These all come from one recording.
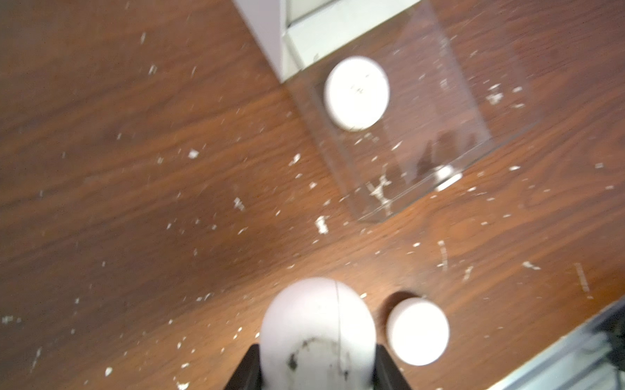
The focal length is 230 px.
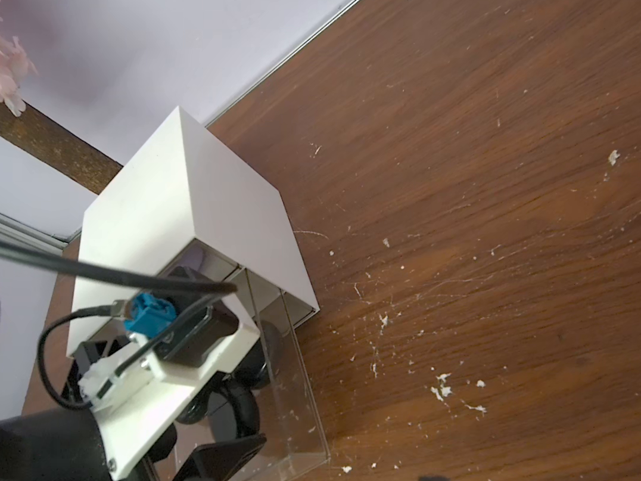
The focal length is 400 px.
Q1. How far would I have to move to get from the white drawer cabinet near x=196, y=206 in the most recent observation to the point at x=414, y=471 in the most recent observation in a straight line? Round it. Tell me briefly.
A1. About 0.23 m apart.

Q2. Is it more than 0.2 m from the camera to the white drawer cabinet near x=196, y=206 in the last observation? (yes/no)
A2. yes

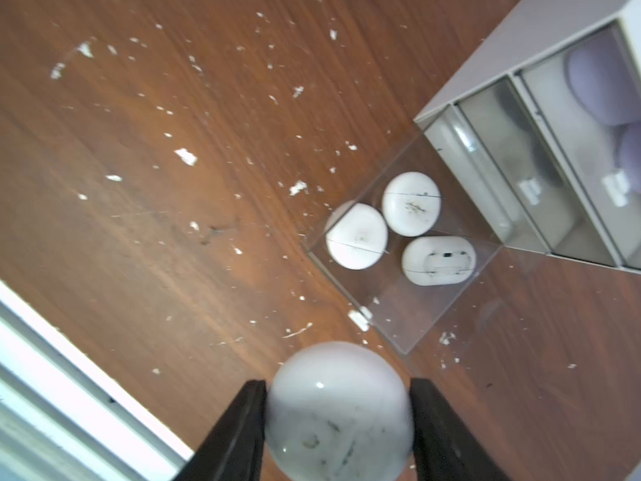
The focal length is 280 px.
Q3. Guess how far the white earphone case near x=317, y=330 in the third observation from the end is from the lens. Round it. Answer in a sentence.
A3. It's about 0.07 m away.

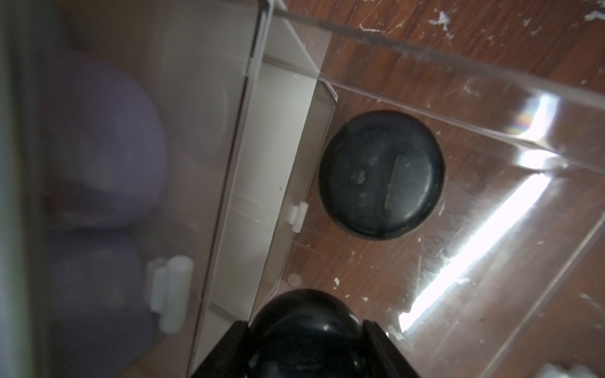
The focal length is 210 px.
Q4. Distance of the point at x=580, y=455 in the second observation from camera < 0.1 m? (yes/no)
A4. no

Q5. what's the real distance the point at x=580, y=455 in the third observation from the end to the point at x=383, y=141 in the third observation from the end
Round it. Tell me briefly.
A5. About 0.29 m, straight-line.

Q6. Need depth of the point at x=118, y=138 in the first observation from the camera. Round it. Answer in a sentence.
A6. I'd say 0.18 m.

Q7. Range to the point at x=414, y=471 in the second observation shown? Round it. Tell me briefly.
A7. Around 0.26 m.

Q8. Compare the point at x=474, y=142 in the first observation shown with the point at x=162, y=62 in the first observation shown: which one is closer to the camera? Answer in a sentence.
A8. It looks like the point at x=162, y=62 in the first observation shown is nearer.

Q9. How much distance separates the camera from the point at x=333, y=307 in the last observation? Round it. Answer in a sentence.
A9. The point at x=333, y=307 in the last observation sits about 0.08 m away.

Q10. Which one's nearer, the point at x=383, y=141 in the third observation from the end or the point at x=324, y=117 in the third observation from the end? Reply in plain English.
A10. the point at x=383, y=141 in the third observation from the end

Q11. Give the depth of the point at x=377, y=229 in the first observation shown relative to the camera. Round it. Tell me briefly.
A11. 0.20 m.

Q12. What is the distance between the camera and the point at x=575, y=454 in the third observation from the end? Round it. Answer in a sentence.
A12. That's 0.22 m.

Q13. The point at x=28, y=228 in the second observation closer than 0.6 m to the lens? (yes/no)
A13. no

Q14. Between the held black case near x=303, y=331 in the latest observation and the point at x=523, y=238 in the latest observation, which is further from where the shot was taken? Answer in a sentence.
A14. It's the point at x=523, y=238 in the latest observation.

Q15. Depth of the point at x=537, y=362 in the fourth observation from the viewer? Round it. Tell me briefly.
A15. 0.13 m.

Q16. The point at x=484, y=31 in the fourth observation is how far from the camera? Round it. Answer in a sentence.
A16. It's about 0.12 m away.

